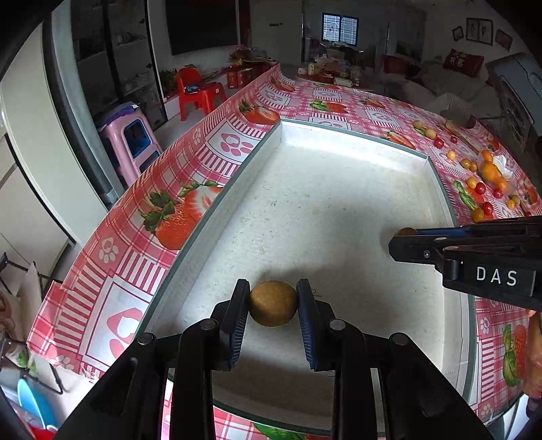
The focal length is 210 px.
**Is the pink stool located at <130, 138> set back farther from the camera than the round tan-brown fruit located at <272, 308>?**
Yes.

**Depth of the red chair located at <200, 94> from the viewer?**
150.4 cm.

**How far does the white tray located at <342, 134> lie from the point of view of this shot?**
23.8 cm.

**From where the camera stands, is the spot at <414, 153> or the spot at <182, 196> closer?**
The spot at <182, 196>.

